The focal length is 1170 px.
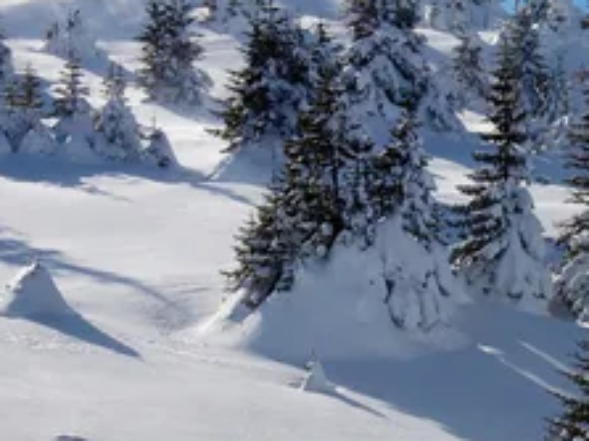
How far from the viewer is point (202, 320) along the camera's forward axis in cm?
3131

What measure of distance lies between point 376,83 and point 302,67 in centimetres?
353

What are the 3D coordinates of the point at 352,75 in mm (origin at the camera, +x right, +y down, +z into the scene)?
(2556, -6325, 51318)

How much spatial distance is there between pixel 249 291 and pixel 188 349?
2.96m

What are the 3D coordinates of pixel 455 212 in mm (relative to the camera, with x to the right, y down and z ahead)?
(5482, -277, 39695)

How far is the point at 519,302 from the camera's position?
33.5 m

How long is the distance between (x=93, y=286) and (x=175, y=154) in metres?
25.7

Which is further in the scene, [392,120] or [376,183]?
[392,120]

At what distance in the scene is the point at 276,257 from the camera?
31232mm

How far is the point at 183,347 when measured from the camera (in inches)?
1137

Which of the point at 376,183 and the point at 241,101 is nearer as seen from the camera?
the point at 376,183

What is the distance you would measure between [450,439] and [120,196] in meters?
24.6

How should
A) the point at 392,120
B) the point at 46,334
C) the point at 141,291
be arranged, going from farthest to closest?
the point at 392,120, the point at 141,291, the point at 46,334

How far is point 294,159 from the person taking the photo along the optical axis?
3232 centimetres

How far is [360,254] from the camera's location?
31.2 metres

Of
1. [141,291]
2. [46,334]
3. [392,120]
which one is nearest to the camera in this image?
[46,334]

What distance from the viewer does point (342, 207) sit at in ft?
104

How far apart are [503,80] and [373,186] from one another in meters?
5.74

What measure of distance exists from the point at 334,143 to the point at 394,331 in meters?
5.33

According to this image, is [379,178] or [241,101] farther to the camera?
[241,101]

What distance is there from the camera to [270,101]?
52.5m

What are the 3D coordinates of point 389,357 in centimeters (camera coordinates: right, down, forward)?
(241, 348, 2969)

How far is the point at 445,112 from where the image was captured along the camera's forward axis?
6230cm
